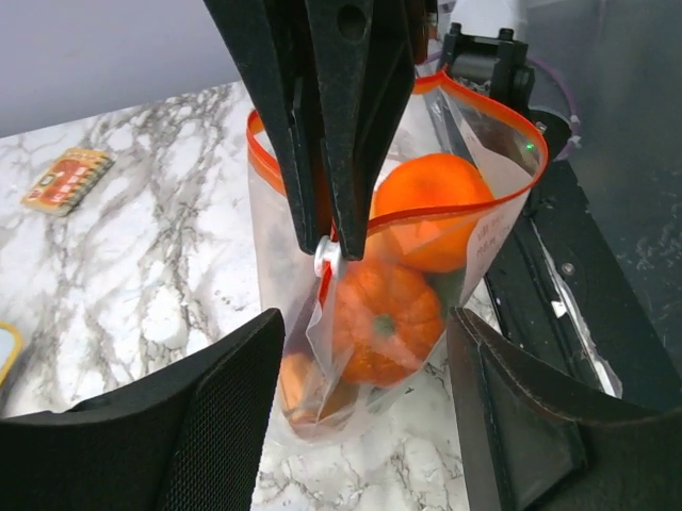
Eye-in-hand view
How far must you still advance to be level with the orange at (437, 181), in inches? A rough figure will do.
5 in
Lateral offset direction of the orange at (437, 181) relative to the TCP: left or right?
Right
